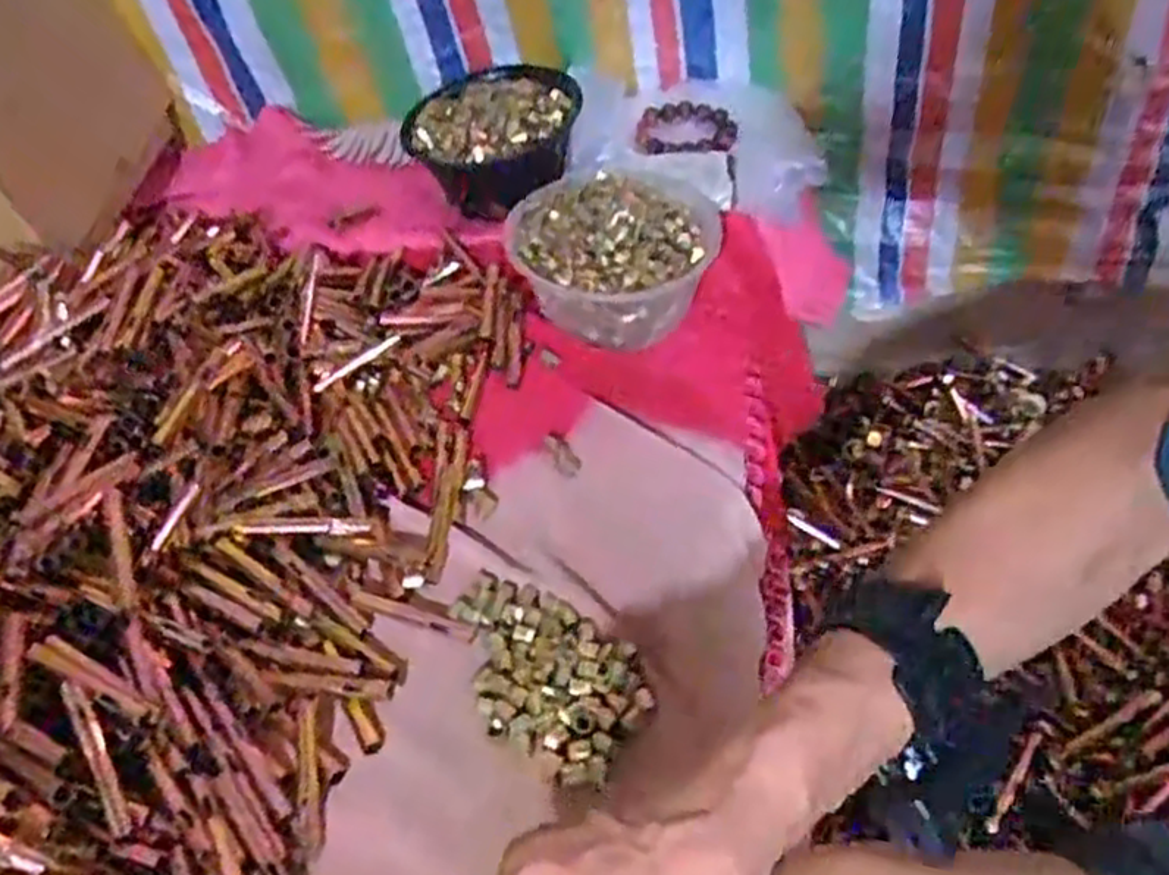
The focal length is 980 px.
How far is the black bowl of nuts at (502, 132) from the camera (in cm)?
90.8
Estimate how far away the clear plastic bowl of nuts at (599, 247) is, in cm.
76.9
